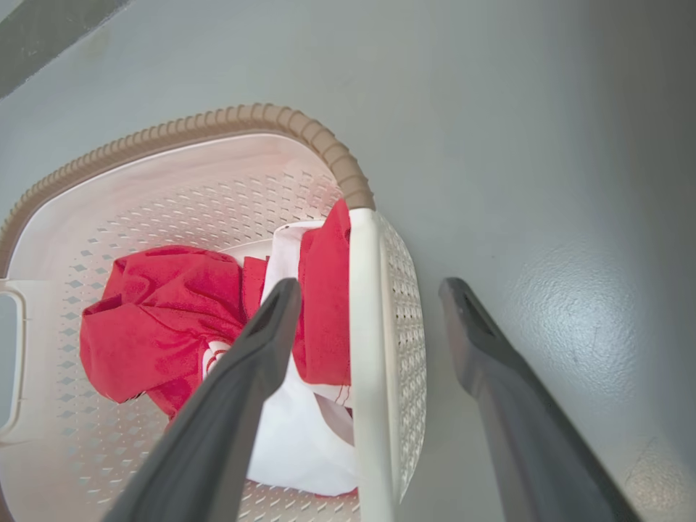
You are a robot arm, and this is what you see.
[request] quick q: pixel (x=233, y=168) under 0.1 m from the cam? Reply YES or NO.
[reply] NO
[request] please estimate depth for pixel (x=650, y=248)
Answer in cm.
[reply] 18.6
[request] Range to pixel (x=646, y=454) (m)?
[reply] 0.175
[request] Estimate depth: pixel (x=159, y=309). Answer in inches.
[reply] 9.4
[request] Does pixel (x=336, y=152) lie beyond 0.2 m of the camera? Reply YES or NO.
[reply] NO
